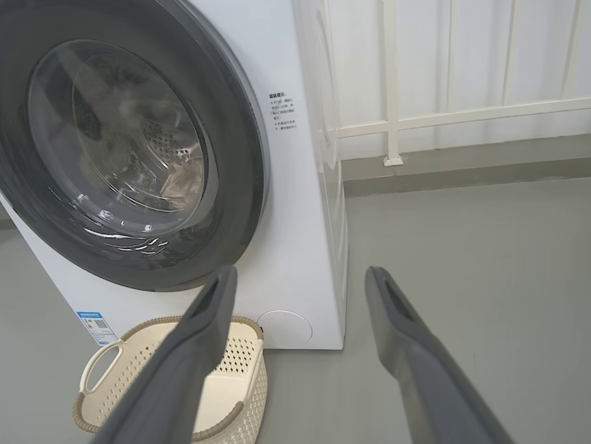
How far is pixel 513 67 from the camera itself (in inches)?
40.18

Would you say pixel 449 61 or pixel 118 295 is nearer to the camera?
pixel 118 295

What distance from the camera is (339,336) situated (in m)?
0.575

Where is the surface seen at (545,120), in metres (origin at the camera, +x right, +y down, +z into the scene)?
(0.871, -0.355, 1.124)

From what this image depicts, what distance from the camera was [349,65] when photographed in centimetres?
107.2

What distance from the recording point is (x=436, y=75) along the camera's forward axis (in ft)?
3.515

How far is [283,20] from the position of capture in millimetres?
351

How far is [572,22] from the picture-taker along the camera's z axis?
935mm

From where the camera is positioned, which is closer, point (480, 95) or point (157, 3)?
point (157, 3)

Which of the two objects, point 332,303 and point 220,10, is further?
point 332,303

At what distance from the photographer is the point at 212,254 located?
46.9cm

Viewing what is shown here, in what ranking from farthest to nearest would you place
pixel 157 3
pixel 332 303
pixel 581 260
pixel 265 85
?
1. pixel 581 260
2. pixel 332 303
3. pixel 265 85
4. pixel 157 3

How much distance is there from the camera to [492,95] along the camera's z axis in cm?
108.0

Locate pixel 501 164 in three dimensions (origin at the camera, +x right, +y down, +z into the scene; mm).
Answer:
(689, -193, 1085)

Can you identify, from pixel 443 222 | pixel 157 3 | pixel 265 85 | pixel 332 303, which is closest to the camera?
pixel 157 3

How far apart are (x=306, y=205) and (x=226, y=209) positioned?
0.111 m

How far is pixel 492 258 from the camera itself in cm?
77.3

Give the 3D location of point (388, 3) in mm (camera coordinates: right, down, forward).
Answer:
(272, -636, 936)

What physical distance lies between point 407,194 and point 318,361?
29.82 inches

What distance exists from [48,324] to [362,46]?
1.245 meters

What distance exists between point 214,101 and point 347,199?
88.5 cm

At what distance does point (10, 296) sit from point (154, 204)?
34.39 inches

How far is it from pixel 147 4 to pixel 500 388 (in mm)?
692
